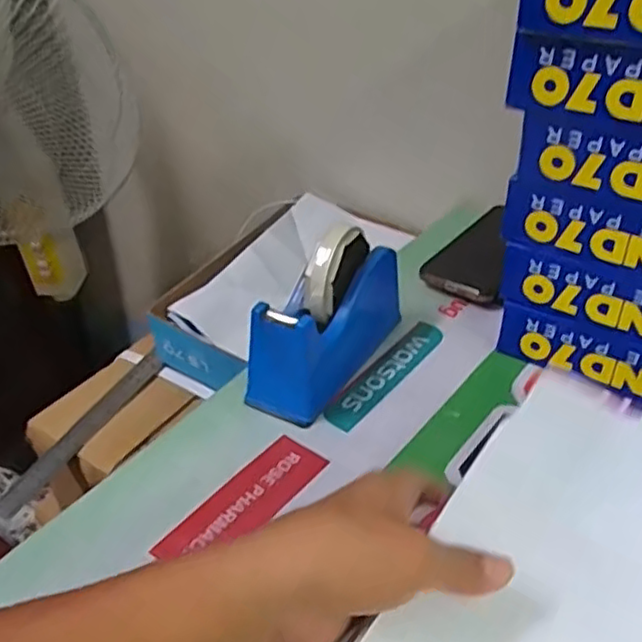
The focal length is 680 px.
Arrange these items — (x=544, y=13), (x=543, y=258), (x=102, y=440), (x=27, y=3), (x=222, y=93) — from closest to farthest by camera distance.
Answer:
(x=544, y=13)
(x=543, y=258)
(x=102, y=440)
(x=27, y=3)
(x=222, y=93)

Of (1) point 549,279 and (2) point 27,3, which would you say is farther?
(2) point 27,3

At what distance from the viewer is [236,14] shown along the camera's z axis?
0.977 metres

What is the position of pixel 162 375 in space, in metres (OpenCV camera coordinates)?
(-0.180, 0.062, 0.772)

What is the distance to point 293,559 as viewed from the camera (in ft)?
0.925

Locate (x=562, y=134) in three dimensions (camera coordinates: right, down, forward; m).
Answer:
(0.158, -0.122, 0.447)

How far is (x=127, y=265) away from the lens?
4.441ft

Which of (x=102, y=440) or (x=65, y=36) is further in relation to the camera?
(x=65, y=36)

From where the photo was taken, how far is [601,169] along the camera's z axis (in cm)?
44.1

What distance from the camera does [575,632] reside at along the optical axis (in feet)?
1.054

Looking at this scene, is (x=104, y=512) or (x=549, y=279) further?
(x=549, y=279)

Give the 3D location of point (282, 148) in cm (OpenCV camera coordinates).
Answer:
(-6.0, -26.9, 106.2)

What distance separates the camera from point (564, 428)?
41.3 centimetres

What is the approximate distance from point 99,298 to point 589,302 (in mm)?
1215

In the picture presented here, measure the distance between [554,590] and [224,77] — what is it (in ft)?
2.943

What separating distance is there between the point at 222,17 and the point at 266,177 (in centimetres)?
24.8

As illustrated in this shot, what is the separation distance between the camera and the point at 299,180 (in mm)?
1043

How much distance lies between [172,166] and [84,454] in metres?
0.576

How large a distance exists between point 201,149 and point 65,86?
0.717 feet

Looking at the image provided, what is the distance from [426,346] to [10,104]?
2.002 feet

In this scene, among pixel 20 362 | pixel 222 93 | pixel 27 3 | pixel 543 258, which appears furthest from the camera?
pixel 20 362

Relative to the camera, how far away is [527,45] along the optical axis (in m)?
0.427

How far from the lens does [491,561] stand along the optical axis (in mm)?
321
